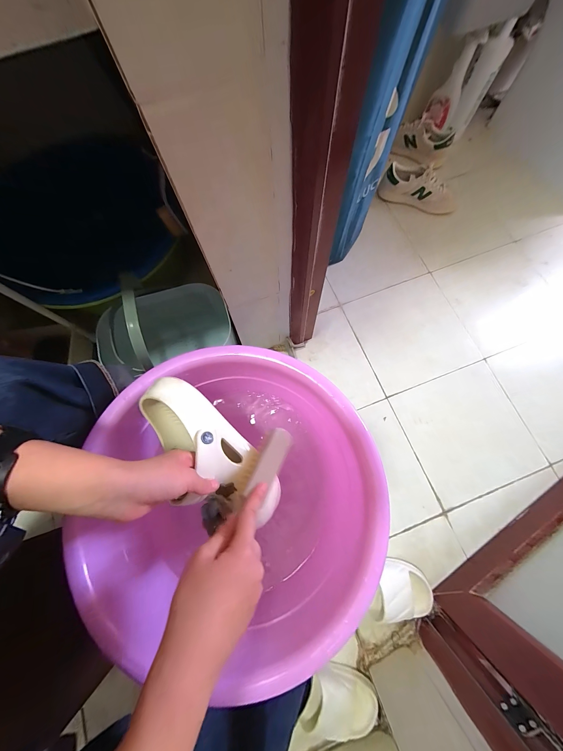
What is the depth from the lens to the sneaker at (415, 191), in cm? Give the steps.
Edge pixels: (378, 184), (453, 205)
Actual span across the view ~ 24.8 cm
Span in pixels = sqrt((453 - 378)**2 + (205 - 184)**2) = 78 px
Focal length ~ 260 px
Depth = focal length * actual span / span in pixels = 260 * 24.8 / 78 = 82.7 cm
